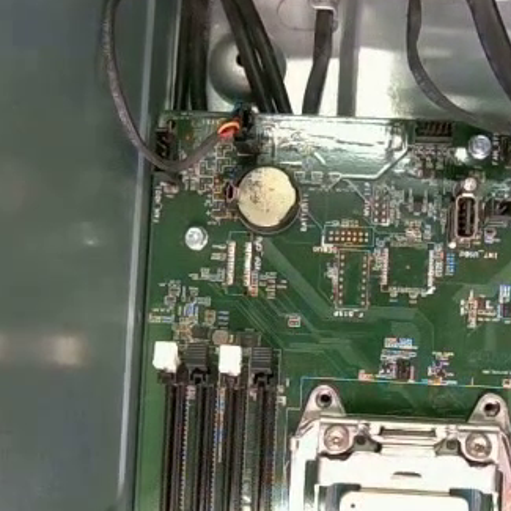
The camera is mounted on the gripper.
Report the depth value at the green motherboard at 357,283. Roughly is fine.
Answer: Approx. 21 centimetres
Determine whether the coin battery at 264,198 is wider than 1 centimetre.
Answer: Yes
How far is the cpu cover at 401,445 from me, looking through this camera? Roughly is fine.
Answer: Approx. 20 centimetres
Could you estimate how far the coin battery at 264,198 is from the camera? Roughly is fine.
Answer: Approx. 21 centimetres
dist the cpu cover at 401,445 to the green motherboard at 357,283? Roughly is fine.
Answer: Approx. 6 centimetres
